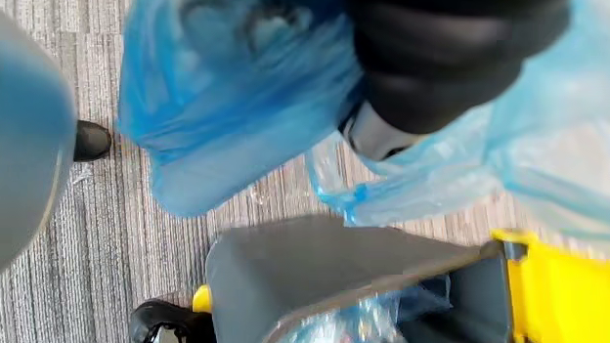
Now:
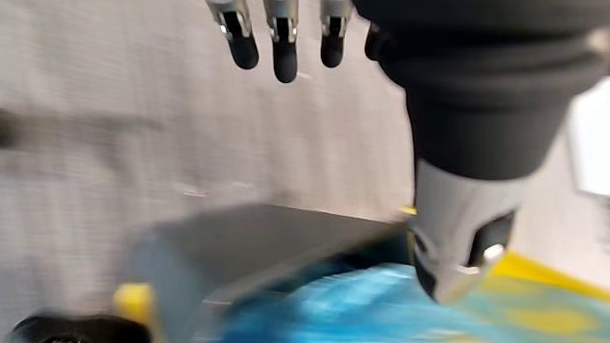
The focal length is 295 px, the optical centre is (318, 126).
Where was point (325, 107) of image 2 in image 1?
hidden
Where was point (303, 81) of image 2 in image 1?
hidden
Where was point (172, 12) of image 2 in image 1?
hidden
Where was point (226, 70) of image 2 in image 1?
hidden
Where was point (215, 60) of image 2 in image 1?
hidden
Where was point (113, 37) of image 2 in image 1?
hidden
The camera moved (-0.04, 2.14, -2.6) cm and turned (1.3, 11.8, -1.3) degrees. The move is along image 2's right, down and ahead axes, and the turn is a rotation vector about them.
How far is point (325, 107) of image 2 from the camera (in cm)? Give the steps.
Same point in image 1: hidden, so can't triangulate
Depth by eye ≈ 79.2 cm
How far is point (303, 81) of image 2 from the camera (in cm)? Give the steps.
Same point in image 1: hidden, so can't triangulate
Depth by eye ≈ 75.8 cm
